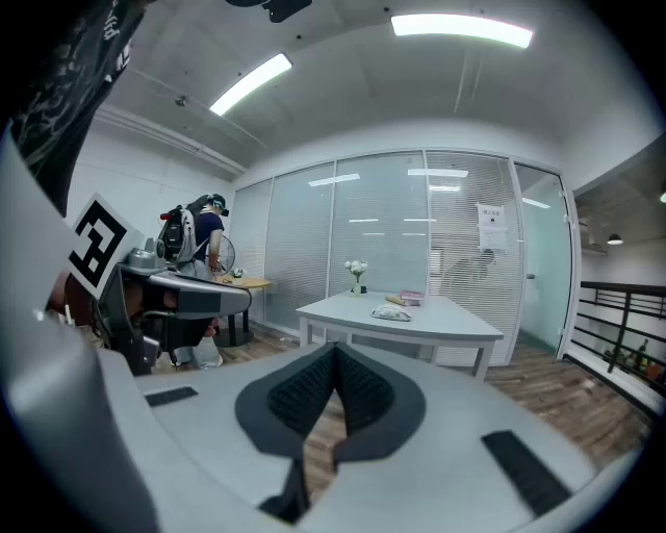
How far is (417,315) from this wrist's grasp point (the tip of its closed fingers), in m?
0.871

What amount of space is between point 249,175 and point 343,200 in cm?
227.9

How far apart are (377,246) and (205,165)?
11.849ft

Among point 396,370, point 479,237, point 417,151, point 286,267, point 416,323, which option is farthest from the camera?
point 286,267

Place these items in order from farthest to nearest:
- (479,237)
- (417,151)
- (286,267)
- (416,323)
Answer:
(286,267) → (417,151) → (479,237) → (416,323)

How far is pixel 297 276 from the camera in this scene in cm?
210.7

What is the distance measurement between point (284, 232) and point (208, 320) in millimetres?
2237

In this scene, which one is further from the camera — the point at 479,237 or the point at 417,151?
the point at 417,151

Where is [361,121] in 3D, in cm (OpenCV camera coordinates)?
(37.8, -212.0, 178.6)

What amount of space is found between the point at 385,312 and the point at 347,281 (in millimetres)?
1074

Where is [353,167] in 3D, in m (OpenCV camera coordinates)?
(0.227, -1.284, 1.816)

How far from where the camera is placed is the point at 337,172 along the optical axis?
74.90 inches

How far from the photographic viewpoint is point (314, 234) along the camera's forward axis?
2008mm

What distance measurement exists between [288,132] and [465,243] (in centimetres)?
327.5

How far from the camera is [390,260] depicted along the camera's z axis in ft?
5.317

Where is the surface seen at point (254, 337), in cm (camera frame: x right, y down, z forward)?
(-111.5, 97.5, 191.7)

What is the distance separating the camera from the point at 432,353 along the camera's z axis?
4.633ft

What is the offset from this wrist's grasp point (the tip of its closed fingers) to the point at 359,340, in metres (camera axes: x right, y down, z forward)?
(0.281, 0.793, 1.584)

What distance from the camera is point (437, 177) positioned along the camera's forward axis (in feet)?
4.670

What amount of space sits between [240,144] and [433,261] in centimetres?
432.5

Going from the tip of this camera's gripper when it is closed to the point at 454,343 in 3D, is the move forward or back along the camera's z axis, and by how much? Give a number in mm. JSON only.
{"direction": "forward", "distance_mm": 441}

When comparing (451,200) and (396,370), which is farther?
(451,200)

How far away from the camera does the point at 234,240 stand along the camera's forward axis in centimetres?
274.9

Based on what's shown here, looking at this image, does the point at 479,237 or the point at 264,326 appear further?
the point at 264,326

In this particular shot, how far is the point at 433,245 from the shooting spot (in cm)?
145.0

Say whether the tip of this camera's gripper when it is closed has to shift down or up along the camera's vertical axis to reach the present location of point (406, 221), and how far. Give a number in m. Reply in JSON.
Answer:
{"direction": "up", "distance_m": 0.542}

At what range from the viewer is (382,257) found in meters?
1.658
